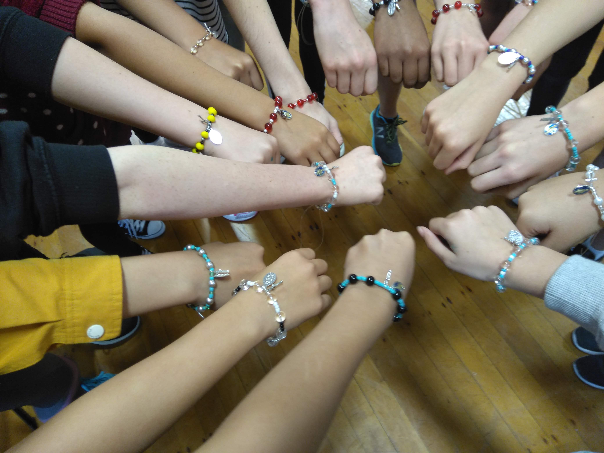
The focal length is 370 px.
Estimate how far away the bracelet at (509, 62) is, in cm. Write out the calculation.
Edge pixels: (489, 45), (532, 80)
True size parallel to the image plane ≈ 6.6 cm
Size in pixels = sqrt((532 - 489)^2 + (80 - 45)^2) = 55 px
Depth = focal length * true size / size in pixels = 370 * 6.6 / 55 = 44.4 cm
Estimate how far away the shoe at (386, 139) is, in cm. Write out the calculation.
Edge pixels: (397, 114), (390, 166)
True size parallel to the image plane ≈ 19.9 cm
Size in pixels = sqrt((397 - 390)^2 + (166 - 114)^2) = 52 px
Depth = focal length * true size / size in pixels = 370 * 19.9 / 52 = 141.6 cm
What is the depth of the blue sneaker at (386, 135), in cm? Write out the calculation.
Edge pixels: (397, 115), (391, 166)
True size parallel to the image plane ≈ 19.9 cm
Size in pixels = sqrt((397 - 391)^2 + (166 - 115)^2) = 51 px
Depth = focal length * true size / size in pixels = 370 * 19.9 / 51 = 144.4 cm
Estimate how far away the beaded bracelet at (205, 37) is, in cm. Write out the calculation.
Edge pixels: (206, 23), (190, 53)
True size parallel to the image plane ≈ 5.2 cm
Size in pixels = sqrt((206 - 190)^2 + (53 - 23)^2) = 34 px
Depth = focal length * true size / size in pixels = 370 * 5.2 / 34 = 56.6 cm
